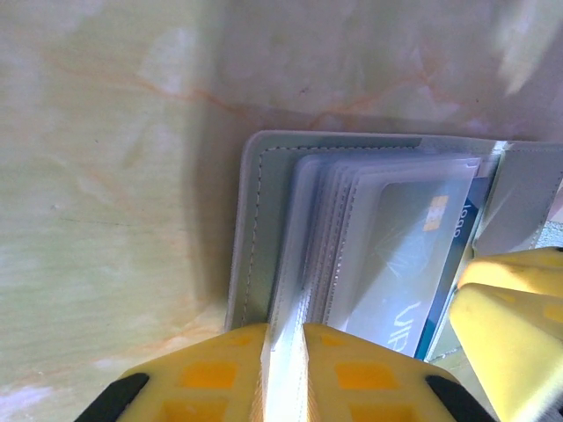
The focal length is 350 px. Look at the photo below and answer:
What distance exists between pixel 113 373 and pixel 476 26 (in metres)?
0.136

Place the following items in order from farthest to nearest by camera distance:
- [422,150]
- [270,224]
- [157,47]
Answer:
1. [422,150]
2. [270,224]
3. [157,47]

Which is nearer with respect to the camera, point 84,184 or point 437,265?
point 84,184

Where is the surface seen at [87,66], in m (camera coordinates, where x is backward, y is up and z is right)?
(-0.056, 0.024, -0.032)

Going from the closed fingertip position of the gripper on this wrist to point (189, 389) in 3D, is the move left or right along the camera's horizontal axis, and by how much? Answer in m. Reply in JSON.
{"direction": "left", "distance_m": 0.017}

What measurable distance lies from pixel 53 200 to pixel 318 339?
6.1cm

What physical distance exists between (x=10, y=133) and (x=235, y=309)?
0.059 metres

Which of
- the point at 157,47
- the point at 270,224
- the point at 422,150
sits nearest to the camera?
the point at 157,47

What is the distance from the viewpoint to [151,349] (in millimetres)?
84

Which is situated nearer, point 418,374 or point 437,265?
point 418,374

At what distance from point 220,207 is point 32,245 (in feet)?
0.118

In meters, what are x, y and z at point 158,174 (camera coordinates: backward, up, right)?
(-0.069, 0.007, -0.024)

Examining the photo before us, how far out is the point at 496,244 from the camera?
0.483 feet

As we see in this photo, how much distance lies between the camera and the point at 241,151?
7.6cm

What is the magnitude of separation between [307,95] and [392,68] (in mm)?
28

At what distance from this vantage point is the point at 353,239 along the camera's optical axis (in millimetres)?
85

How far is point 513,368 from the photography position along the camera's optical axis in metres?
0.095

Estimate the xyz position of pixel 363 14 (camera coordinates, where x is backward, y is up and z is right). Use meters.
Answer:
(-0.080, 0.046, 0.019)

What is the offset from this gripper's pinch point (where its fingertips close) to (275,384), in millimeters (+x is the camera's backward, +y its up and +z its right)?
(-7, -22, -3)

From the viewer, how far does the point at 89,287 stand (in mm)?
70

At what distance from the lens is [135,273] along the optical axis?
0.074 m

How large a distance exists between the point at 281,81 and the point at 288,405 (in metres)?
0.095

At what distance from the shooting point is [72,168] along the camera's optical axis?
6.0 cm

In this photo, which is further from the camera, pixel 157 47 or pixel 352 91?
pixel 352 91

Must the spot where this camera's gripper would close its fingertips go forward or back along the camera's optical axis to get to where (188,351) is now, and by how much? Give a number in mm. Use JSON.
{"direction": "back", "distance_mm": 21}

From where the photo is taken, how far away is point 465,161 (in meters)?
0.101

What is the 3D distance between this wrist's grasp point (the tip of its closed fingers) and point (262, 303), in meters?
0.009
